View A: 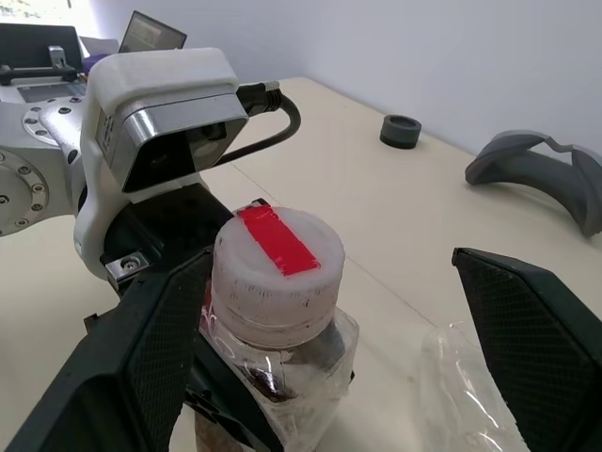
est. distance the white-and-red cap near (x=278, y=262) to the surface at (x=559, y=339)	7 cm
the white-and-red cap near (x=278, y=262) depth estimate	10 cm
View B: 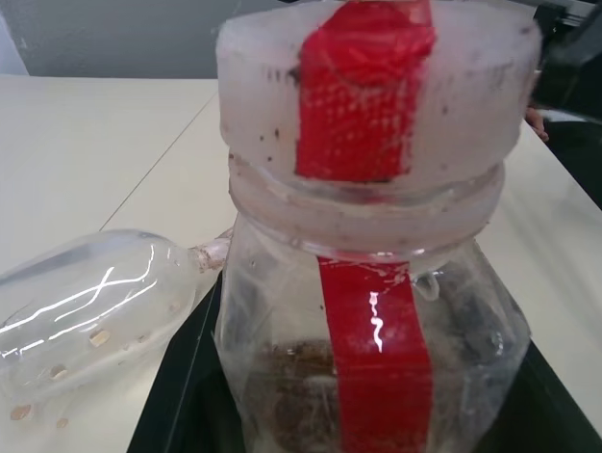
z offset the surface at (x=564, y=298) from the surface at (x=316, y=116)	16 cm
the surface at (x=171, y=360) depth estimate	6 cm
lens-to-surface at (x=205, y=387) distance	6 cm
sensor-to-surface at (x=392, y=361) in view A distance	29 cm
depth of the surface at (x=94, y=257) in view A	15 cm
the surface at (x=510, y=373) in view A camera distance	8 cm
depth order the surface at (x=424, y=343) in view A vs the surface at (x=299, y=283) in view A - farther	The surface at (x=424, y=343) in view A
